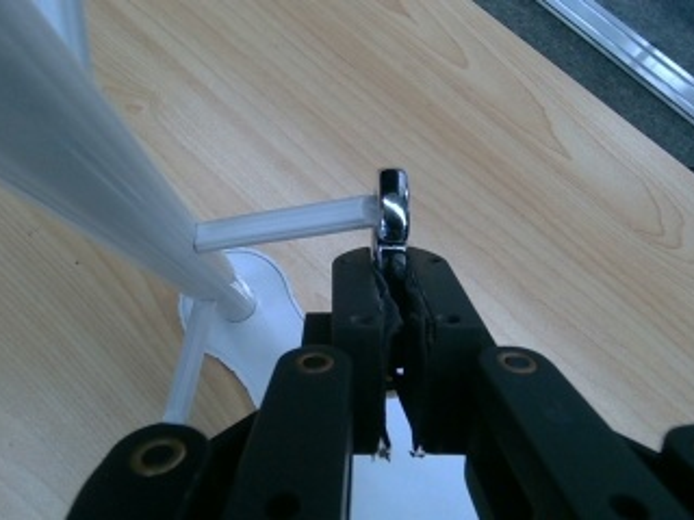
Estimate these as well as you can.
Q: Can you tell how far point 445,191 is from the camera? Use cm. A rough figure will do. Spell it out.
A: twenty-eight centimetres
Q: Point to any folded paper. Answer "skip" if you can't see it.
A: skip
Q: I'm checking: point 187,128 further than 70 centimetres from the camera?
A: no
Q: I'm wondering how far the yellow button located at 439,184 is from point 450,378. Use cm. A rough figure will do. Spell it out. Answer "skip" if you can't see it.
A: skip
